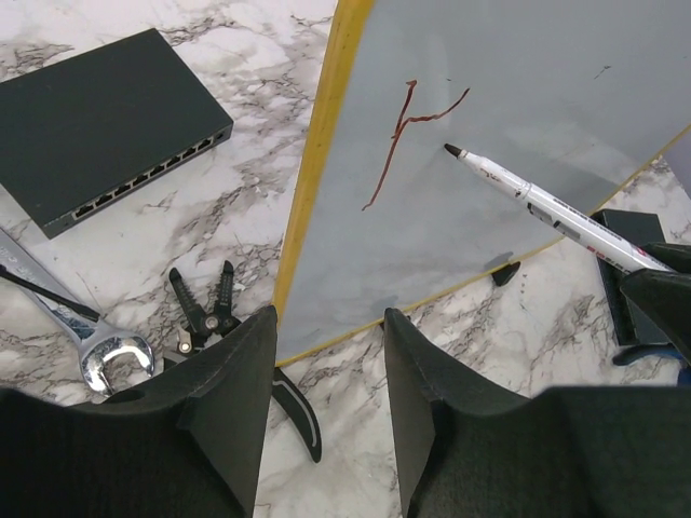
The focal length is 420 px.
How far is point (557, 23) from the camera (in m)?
0.138
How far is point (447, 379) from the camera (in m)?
0.084
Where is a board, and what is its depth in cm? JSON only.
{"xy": [577, 99], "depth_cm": 19.2}
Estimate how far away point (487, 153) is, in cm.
19.3
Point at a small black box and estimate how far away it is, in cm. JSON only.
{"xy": [102, 121], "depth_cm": 30.3}
